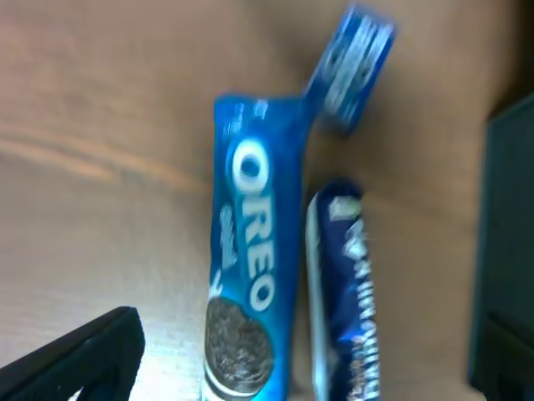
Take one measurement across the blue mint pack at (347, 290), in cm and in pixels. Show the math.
Physical span ≈ 3.6 cm
Edges: (309, 292), (372, 289)
Span in the image = sqrt((372 - 309)^2 + (292 - 289)^2) = 63 px
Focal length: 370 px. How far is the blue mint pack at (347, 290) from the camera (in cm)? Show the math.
Depth = focal length * physical span / span in the image = 370 * 3.6 / 63 = 21.1 cm
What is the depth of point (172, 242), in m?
0.212
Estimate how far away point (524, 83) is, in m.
0.280
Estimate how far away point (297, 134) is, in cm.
20.4
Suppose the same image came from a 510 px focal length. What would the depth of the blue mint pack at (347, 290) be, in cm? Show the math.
Depth = focal length * physical span / span in the image = 510 * 3.6 / 63 = 29.1 cm
